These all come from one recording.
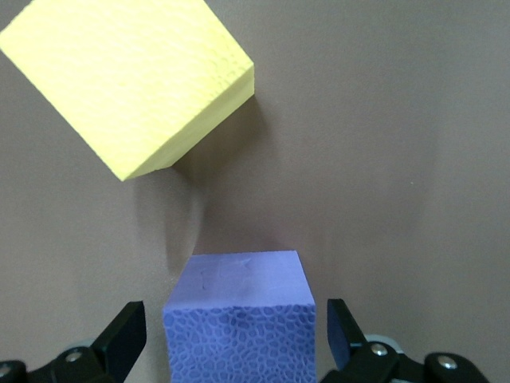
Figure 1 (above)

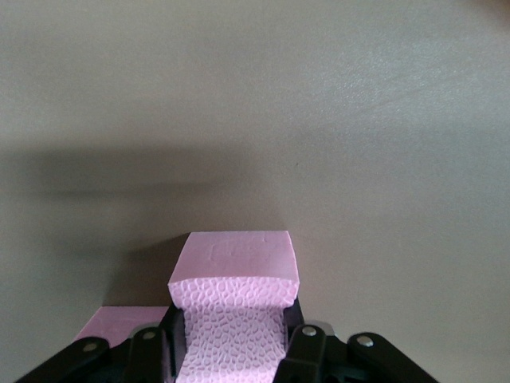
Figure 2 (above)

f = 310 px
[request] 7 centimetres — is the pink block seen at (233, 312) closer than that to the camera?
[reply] No
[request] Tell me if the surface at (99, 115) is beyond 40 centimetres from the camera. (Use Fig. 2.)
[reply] No
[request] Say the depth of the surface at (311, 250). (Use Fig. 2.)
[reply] 19.4 centimetres
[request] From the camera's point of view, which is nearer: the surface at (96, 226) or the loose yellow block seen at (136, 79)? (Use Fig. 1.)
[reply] The loose yellow block seen at (136, 79)
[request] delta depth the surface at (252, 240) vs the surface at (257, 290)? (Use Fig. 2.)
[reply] 3.9 centimetres
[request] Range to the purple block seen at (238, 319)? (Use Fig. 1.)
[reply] 11.6 centimetres
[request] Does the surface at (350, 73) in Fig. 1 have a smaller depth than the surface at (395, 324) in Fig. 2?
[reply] Yes
